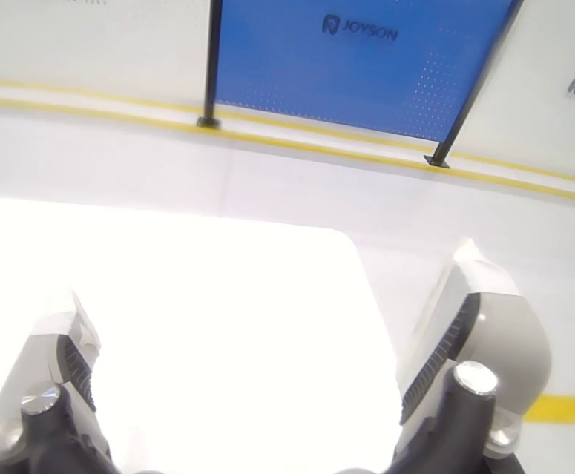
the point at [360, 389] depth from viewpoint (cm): 31
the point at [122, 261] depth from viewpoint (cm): 37
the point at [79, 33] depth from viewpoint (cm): 183
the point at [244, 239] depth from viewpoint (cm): 44
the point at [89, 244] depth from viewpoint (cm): 38
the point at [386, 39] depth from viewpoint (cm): 188
